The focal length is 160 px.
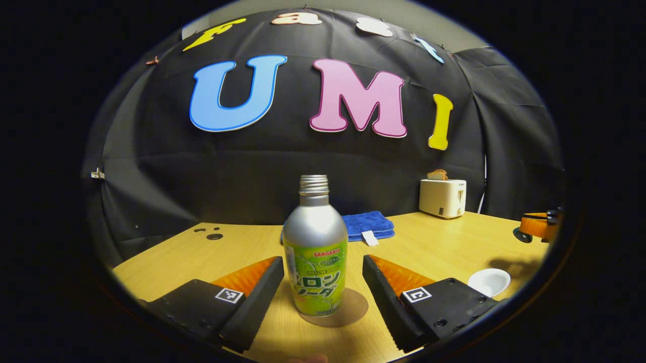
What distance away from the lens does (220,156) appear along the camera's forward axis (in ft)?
1.376

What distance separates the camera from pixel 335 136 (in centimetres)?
47.9

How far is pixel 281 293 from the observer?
196 mm

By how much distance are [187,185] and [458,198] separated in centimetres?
101.2

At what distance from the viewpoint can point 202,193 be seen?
0.438 meters

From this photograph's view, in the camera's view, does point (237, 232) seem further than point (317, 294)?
Yes

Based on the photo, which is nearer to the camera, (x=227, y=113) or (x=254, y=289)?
(x=254, y=289)

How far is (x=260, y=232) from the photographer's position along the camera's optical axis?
1.534 ft

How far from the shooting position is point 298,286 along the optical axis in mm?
131

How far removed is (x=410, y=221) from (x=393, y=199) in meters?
0.122

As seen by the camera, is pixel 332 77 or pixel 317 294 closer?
pixel 317 294

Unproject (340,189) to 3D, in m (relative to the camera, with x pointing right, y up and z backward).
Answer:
(0.063, -0.020, -0.539)

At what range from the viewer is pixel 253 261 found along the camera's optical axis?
293 millimetres

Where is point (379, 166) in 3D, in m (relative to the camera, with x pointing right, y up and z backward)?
(0.205, 0.075, -0.546)

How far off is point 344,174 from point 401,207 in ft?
1.061

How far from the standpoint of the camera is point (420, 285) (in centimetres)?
7.5

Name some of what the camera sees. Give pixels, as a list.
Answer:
- water bottle [314, 262]
- round brown coaster [348, 310]

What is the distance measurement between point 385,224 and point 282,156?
39.3cm
